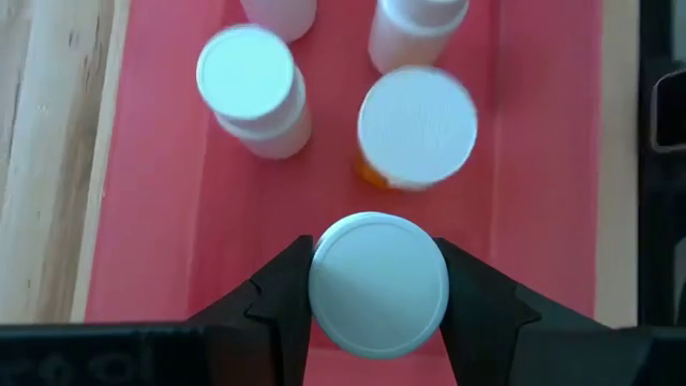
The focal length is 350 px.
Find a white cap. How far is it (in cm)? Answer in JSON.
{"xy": [377, 271], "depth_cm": 8.6}
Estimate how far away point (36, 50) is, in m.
0.20
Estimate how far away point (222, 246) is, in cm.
19.1
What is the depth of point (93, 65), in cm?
19.6
